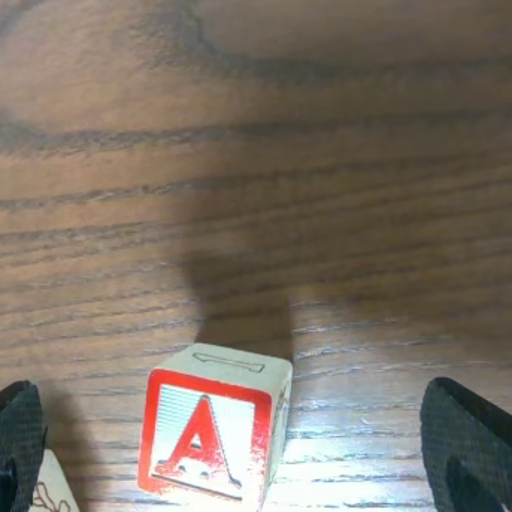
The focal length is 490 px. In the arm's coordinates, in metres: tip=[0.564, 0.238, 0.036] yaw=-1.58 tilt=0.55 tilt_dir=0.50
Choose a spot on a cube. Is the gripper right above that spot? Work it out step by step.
Cube: at (218, 387)
Where the gripper would land: (233, 409)
Offset right in the picture ≈ -0.003 m
Offset up in the picture ≈ 0.004 m
Picture right, in the arm's axes = (cos(yaw), sin(yaw)) = (cos(-1.58), sin(-1.58)) = (-0.009, -1.000)
Picture up, in the arm's axes = (-sin(yaw), cos(yaw)) = (1.000, -0.009)
Move = offset right × picture right + offset up × picture up = -0.003 × (-0.009, -1.000) + 0.004 × (1.000, -0.009) = (0.004, 0.003) m
Target = tip + move = (0.564, 0.238) + (0.004, 0.003) = (0.568, 0.241) m
Distance to move = √(0.004² + 0.003²) = 0.005 m
Lined up (within 0.02 m)? 0.005 < 0.02, so yes
